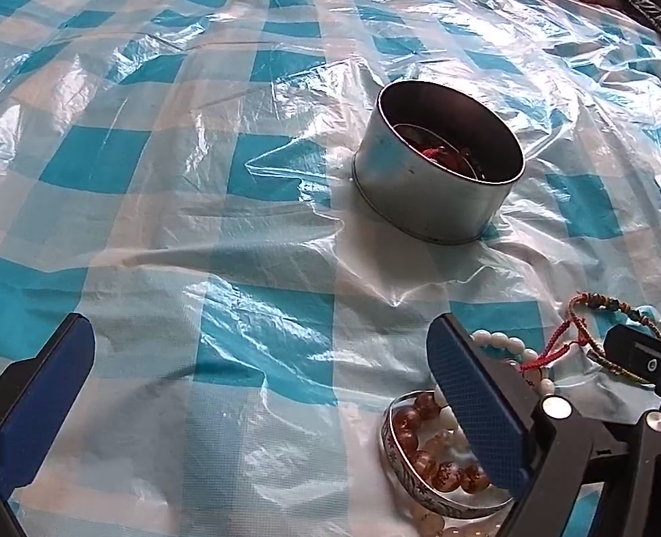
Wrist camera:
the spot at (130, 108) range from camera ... 24.2 centimetres.
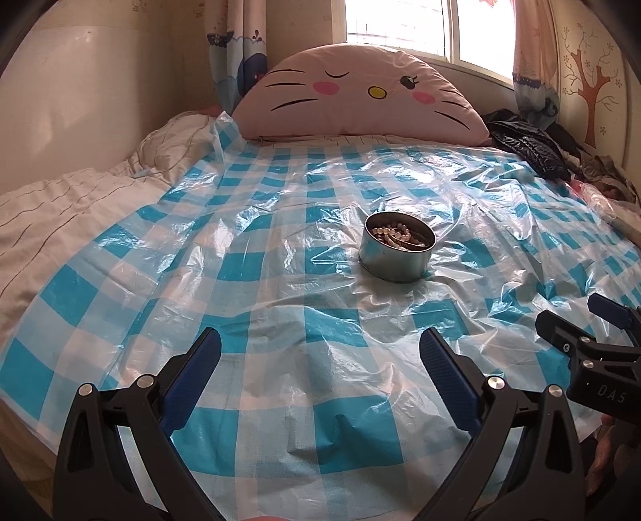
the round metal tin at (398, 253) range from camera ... 27.4 centimetres.
